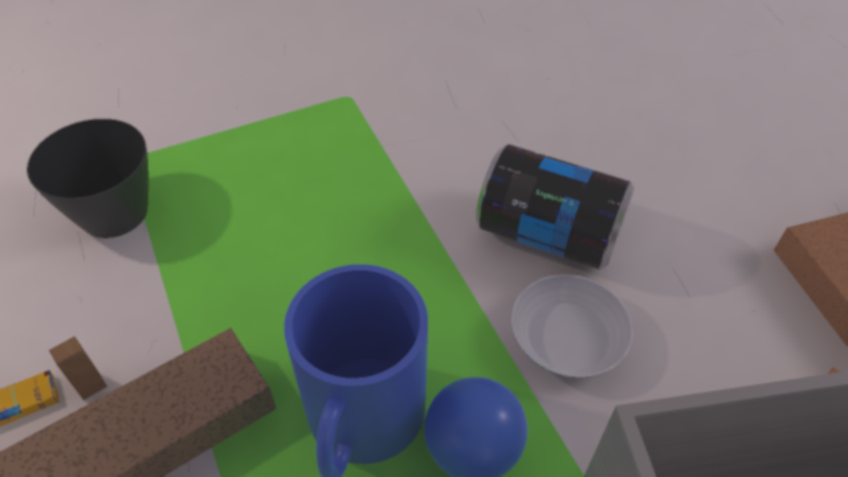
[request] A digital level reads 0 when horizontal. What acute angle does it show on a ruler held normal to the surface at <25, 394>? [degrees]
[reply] 90 degrees
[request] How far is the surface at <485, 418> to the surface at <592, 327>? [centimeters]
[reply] 15cm
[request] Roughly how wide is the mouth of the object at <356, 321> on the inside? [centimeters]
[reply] 8cm
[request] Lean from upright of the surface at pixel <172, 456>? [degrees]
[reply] 0 degrees
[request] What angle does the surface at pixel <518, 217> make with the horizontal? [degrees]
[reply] 71 degrees
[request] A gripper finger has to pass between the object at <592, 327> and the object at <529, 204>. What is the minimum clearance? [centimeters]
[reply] 1cm
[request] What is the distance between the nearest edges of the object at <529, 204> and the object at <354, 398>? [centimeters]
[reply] 13cm
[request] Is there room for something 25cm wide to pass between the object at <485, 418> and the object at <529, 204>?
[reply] No
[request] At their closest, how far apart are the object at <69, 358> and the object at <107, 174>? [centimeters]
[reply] 11cm
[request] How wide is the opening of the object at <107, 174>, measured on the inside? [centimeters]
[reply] 9cm
